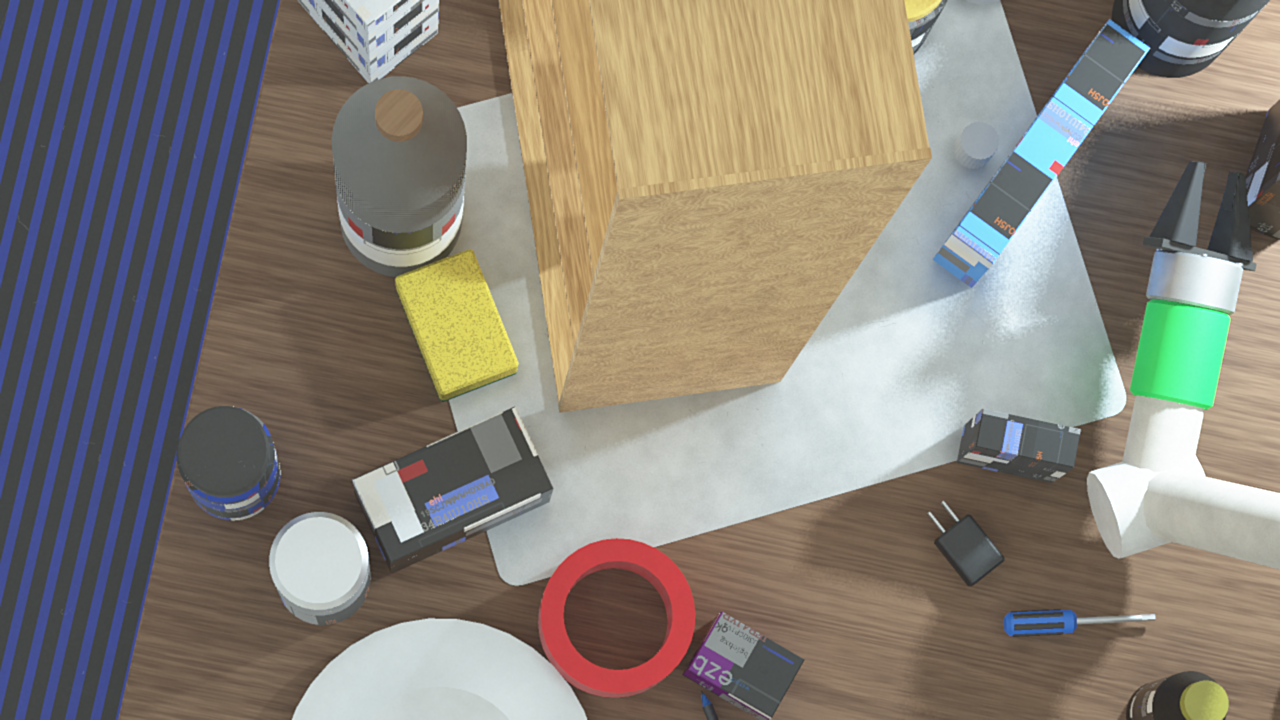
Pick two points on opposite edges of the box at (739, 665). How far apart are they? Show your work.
Actual size ~ 6.7 cm
Endpoints: (701, 643), (785, 691)
Size in pixels = sqrt((785 - 701)**2 + (691 - 643)**2) = 97 px
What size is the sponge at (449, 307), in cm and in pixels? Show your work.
Actual size ~ 9.4 cm
Endpoints: (432, 263), (481, 386)
Size in pixels = sqrt((481 - 432)**2 + (386 - 263)**2) = 132 px
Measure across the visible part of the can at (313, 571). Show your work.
Actual size ~ 6.4 cm
Endpoints: (276, 586), (366, 550)
Size in pixels = sqrt((366 - 276)**2 + (586 - 550)**2) = 97 px
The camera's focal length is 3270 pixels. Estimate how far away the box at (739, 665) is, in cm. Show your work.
Depth = focal length * actual size / size in pixels = 3270 * 6.7 / 97 = 225.9 cm
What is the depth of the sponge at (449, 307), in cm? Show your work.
Depth = focal length * actual size / size in pixels = 3270 * 9.4 / 132 = 232.9 cm
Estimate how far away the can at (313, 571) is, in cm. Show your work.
Depth = focal length * actual size / size in pixels = 3270 * 6.4 / 97 = 215.8 cm
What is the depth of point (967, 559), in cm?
231.9
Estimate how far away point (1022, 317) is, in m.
2.371
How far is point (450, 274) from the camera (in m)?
2.312
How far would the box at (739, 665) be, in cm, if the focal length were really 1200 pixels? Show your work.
Depth = focal length * actual size / size in pixels = 1200 * 6.7 / 97 = 82.9 cm
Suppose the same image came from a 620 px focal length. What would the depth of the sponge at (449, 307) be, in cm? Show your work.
Depth = focal length * actual size / size in pixels = 620 * 9.4 / 132 = 44.2 cm
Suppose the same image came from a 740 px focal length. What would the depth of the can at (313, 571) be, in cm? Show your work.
Depth = focal length * actual size / size in pixels = 740 * 6.4 / 97 = 48.8 cm
